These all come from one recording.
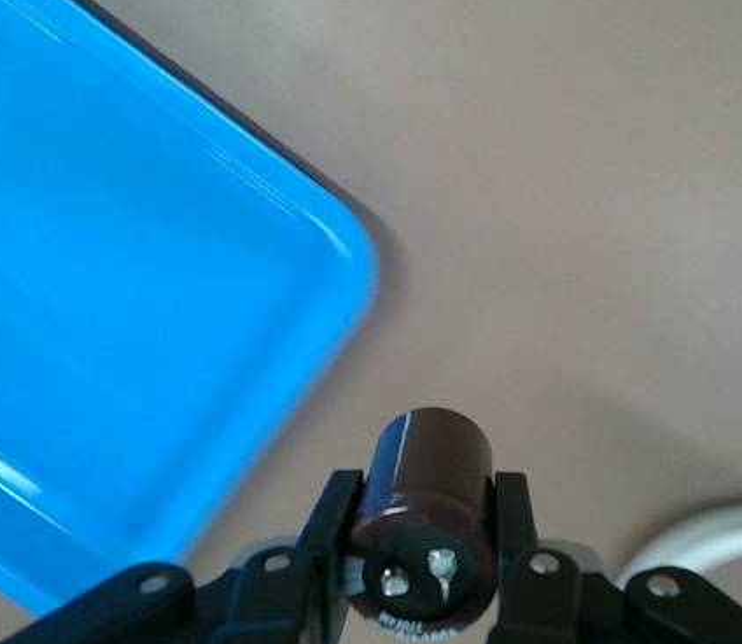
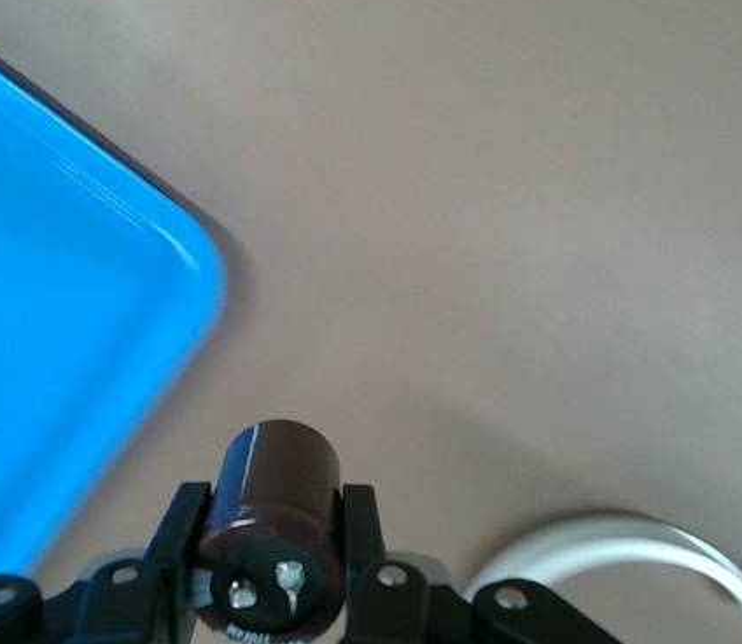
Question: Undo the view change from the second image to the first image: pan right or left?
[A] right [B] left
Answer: A

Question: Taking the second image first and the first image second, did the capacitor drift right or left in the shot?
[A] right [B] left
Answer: A

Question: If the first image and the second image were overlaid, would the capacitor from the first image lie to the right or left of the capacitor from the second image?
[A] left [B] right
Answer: B

